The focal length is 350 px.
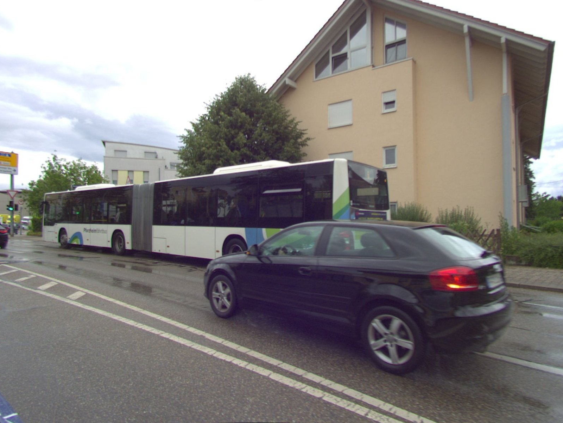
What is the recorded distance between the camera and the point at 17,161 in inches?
1143

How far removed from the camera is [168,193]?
1156 centimetres

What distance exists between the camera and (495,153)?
52.9 ft

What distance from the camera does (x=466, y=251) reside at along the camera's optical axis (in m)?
3.12

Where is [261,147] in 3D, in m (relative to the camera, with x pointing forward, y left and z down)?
(17.17, 0.97, -3.04)

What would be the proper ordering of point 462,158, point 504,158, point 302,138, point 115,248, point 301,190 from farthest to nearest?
1. point 302,138
2. point 462,158
3. point 504,158
4. point 115,248
5. point 301,190

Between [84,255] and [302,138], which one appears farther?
[302,138]

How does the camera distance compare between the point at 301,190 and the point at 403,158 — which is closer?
the point at 301,190

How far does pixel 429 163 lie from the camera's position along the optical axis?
57.8 feet

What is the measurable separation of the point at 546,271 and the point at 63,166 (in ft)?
113

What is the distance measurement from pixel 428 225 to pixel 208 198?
11150 mm

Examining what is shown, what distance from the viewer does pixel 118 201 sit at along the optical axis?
17.5 m

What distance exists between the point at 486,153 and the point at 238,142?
1120 centimetres

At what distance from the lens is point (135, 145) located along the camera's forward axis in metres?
49.5

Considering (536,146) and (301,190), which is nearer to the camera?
(301,190)

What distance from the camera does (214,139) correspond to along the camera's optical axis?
56.1 feet

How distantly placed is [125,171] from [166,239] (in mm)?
39768

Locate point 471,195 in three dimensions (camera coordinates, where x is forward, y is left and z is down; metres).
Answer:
(16.61, -8.64, -0.71)

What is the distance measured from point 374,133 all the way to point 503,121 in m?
5.53

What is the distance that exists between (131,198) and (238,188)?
23.9 ft

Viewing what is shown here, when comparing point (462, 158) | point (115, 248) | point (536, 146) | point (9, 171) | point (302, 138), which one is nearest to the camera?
point (115, 248)

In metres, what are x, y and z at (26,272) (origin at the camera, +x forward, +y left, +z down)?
(9.06, 6.86, 1.59)

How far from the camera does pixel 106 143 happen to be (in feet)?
157
